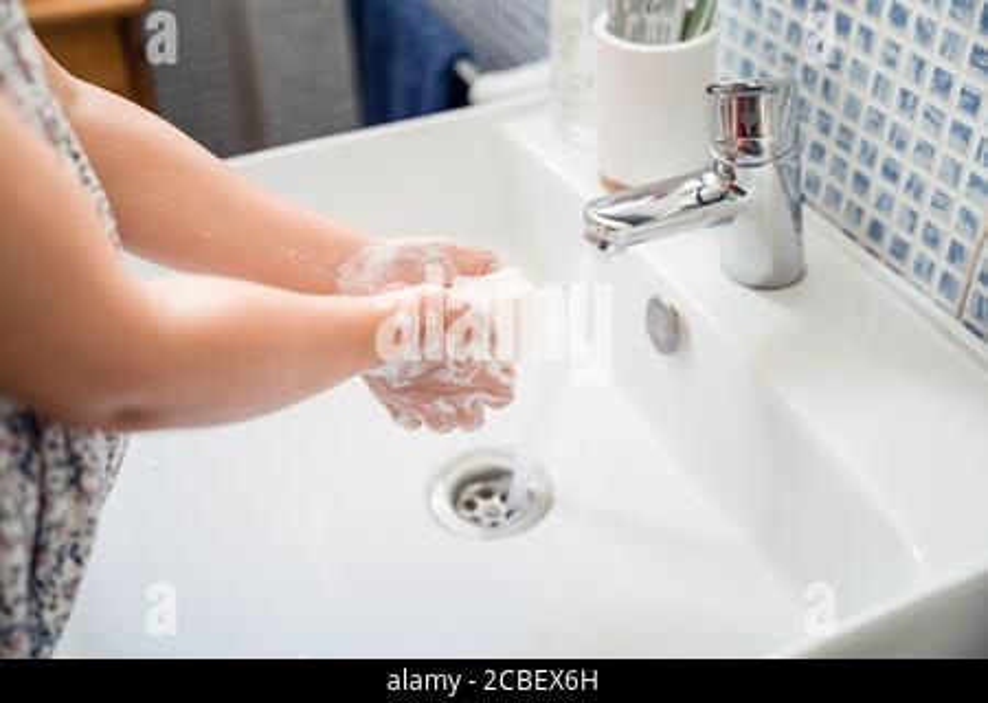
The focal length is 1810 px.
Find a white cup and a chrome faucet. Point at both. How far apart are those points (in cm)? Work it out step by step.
White cup: pixel (650, 106), depth ≈ 114.7 cm
Chrome faucet: pixel (727, 190), depth ≈ 107.5 cm
Gap across the image ≈ 7.1 cm
Depth gap = 114.7 - 107.5 = 7.2 cm
Total distance = √(gap across the image² + depth gap²) = √(7.1² + 7.2²) = 10.1 cm
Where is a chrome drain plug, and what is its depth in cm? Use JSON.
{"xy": [486, 497], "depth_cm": 117.0}
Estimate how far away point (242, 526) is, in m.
1.125
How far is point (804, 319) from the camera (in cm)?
109.3
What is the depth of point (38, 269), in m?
0.757
